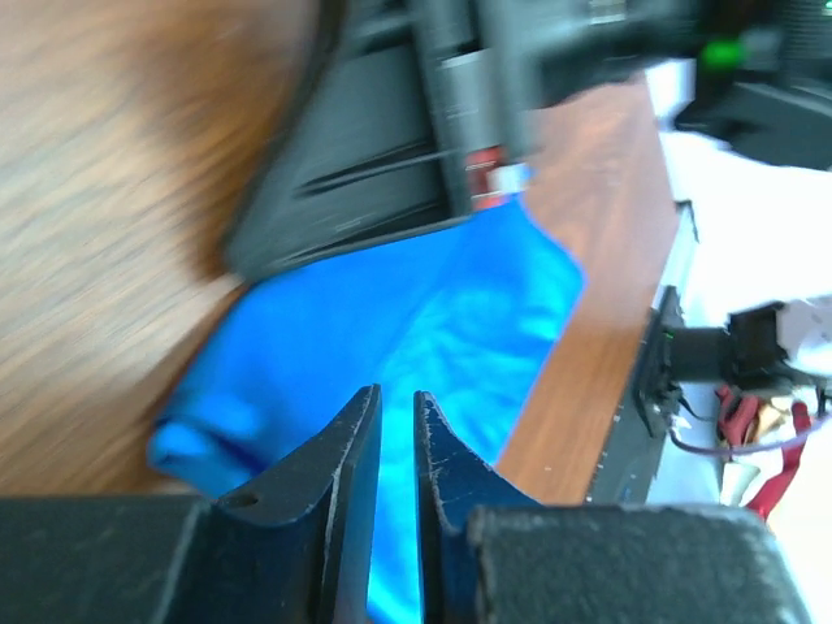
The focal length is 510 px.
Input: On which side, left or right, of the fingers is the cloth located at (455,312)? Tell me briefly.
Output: My answer: right.
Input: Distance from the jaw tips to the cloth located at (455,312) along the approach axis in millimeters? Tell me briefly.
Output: 103 mm forward.
